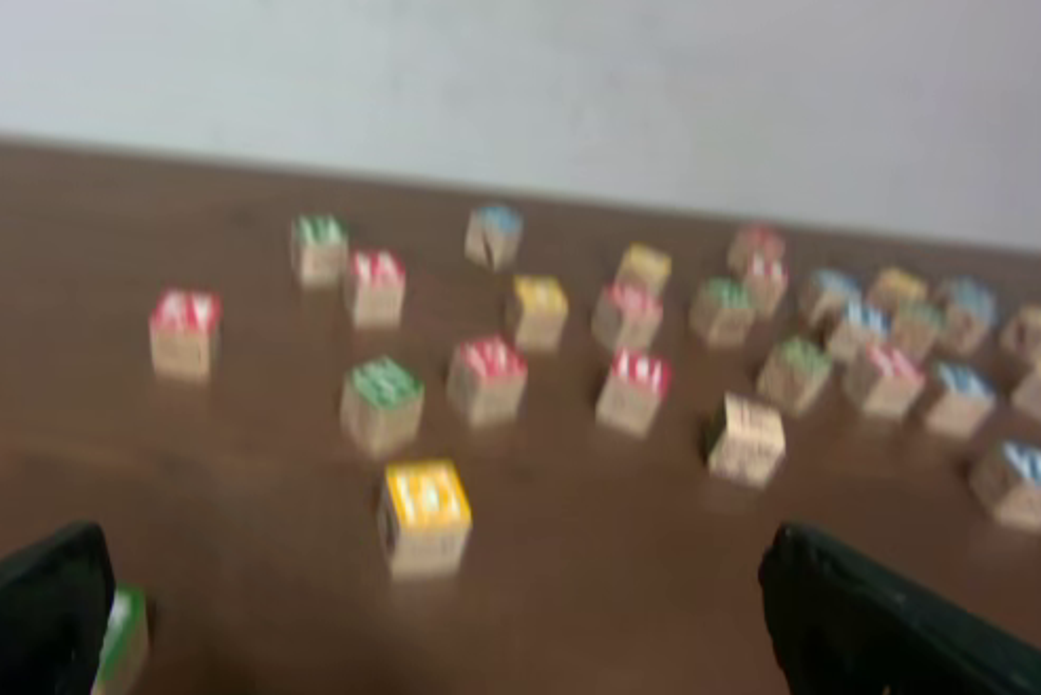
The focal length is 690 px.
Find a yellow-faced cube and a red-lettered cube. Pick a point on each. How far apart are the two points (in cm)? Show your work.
Yellow-faced cube: pixel (423, 503), depth ≈ 27.6 cm
Red-lettered cube: pixel (184, 320), depth ≈ 34.7 cm
Difference across the image ≈ 14.2 cm
Depth difference = 34.7 - 27.6 = 7.1 cm
Total distance = √(difference across the image² + depth difference²) = √(14.2² + 7.1²) = 15.9 cm
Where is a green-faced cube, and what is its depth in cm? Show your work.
Location: (381, 389)
Opposite edges: (350, 373), (413, 436)
Size in pixels = √((413 - 350)² + (436 - 373)²) = 89 px
Real size ≈ 4.5 cm
Distance from the camera = focal length · real size / size in pixels = 690 · 4.5 / 89 = 34.9 cm
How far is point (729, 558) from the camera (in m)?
0.317
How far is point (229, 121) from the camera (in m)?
0.567
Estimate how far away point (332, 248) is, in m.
0.443
